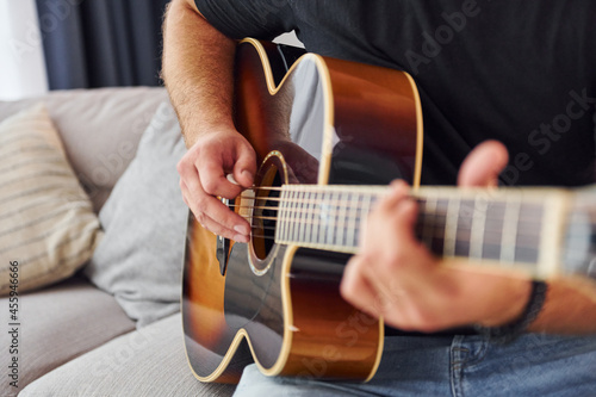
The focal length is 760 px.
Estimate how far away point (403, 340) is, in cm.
81.5
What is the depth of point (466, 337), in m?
0.781
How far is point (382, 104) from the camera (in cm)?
71.7
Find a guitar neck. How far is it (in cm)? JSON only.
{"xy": [435, 223], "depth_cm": 56.3}
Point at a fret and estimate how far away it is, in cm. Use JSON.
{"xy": [509, 229], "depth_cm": 52.6}
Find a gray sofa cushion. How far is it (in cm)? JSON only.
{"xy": [144, 228], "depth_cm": 125.7}
